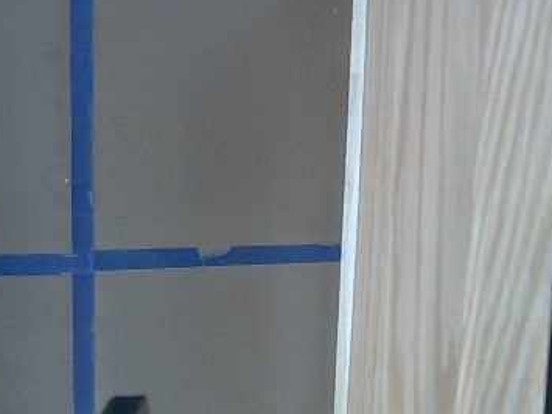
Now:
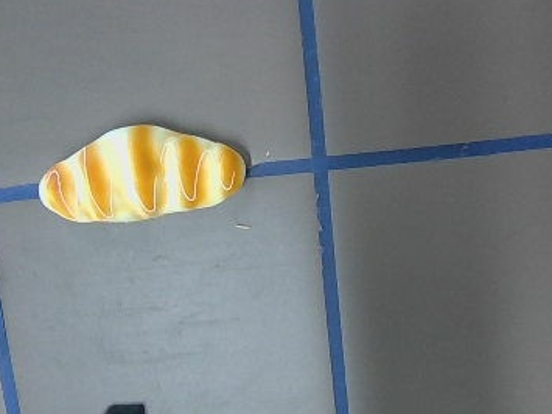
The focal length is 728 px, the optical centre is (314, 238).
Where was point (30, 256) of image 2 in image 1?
out of view
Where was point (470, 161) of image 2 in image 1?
out of view
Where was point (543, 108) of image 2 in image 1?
out of view
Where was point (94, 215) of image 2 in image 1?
out of view
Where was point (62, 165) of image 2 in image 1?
out of view
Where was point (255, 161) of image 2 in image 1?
out of view
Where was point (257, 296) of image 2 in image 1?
out of view
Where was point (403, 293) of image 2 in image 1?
out of view
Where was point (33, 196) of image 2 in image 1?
out of view
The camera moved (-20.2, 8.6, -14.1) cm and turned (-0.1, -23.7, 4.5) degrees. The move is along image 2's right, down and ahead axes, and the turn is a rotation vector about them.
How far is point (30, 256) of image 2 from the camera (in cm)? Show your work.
In image 1: out of view, so can't triangulate
Depth by eye ≈ 50.6 cm
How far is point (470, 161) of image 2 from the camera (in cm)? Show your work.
In image 1: out of view, so can't triangulate
Depth by eye ≈ 49.3 cm
